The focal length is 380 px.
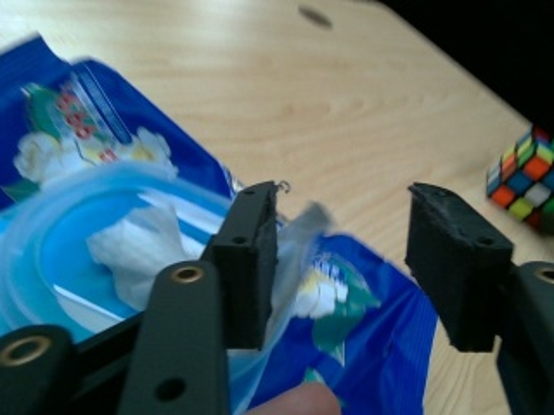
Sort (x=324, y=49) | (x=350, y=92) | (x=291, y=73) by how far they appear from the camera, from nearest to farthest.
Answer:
(x=291, y=73) → (x=350, y=92) → (x=324, y=49)

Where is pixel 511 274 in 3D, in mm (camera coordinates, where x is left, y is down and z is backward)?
(-45, 13, -68)

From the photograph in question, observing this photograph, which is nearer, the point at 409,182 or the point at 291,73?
the point at 409,182

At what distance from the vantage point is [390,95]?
391mm

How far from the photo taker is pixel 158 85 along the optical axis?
0.250 m

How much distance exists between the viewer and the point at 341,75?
14.86 inches

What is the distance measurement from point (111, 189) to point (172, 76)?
0.148 m

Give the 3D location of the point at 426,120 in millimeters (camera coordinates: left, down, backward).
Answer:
(-159, -93, -386)

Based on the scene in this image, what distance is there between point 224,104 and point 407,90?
0.827ft

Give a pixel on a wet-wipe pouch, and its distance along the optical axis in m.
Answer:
[70, 225], 0.131 m

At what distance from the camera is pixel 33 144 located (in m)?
0.131

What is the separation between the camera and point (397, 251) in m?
0.229

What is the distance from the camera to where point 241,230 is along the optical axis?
0.264 ft

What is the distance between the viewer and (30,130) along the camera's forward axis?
131 mm

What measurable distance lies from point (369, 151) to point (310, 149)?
0.059m

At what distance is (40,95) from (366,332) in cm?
14.7

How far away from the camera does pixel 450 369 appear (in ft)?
0.608

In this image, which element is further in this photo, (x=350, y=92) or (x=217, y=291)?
(x=350, y=92)
